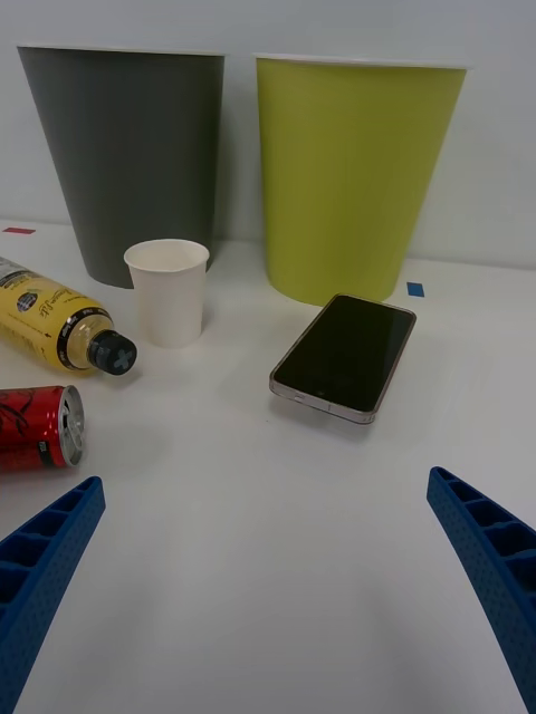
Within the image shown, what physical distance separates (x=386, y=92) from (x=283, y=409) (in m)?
0.266

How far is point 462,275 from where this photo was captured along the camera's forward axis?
574mm

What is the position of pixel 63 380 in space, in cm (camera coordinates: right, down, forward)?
(-16.8, 1.9, 36.1)

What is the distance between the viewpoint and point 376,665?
201 mm

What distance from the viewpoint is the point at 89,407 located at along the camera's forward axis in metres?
0.336

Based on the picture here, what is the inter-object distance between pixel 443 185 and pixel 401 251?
0.488 feet

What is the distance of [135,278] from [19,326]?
3.91 inches

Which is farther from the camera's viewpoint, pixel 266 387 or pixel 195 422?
pixel 266 387

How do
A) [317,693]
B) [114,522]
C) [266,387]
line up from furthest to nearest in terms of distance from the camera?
[266,387] → [114,522] → [317,693]

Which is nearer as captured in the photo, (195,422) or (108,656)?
(108,656)

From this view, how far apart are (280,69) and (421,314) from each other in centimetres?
27.7

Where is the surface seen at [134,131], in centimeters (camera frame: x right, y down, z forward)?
(-12.2, -21.0, 40.1)

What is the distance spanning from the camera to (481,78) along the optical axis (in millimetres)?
479

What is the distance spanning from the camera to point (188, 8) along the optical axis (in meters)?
0.489

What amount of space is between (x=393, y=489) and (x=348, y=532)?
0.153 ft

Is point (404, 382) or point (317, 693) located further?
point (404, 382)

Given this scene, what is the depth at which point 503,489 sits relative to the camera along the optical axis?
0.944 feet

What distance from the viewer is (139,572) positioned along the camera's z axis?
232 mm

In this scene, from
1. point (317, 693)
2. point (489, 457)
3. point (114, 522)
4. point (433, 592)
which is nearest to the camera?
point (317, 693)

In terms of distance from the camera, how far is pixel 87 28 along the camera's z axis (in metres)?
0.518

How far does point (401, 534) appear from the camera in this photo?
25.7 cm

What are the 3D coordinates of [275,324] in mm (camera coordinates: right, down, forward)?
(9, -35, 452)

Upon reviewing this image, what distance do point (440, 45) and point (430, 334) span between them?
0.315 m
